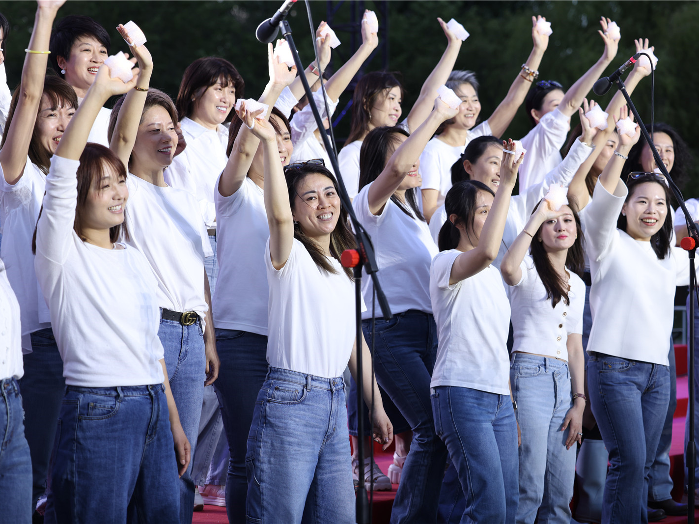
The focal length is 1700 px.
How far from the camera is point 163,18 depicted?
33.6 metres

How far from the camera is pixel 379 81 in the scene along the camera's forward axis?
336 inches

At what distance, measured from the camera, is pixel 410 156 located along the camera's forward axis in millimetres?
6114

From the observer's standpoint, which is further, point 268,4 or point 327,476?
point 268,4

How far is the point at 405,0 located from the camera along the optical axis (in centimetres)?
3863

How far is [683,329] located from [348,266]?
9658mm

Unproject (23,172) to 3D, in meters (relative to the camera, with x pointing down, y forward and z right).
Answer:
(-0.27, 5.12, -0.98)

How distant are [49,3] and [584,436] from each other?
414cm

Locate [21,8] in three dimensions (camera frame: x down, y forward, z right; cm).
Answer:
(-423, 2843, -547)

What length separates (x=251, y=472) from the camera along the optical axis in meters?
5.08

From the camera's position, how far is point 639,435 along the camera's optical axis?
678cm

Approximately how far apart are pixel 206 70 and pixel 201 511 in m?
1.83

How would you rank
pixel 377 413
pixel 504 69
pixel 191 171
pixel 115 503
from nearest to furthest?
1. pixel 115 503
2. pixel 377 413
3. pixel 191 171
4. pixel 504 69

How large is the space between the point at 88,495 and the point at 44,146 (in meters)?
1.57

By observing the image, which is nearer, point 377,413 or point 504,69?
point 377,413

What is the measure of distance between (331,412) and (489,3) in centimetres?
3295

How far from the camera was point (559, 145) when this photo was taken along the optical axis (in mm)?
8887

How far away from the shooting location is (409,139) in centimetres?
612

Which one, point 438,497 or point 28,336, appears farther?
point 438,497

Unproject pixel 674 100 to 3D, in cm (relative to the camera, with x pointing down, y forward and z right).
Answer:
(-246, 2599, 495)

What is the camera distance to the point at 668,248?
7.42 meters

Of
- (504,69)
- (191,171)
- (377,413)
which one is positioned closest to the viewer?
(377,413)

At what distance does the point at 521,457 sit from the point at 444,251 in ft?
2.73
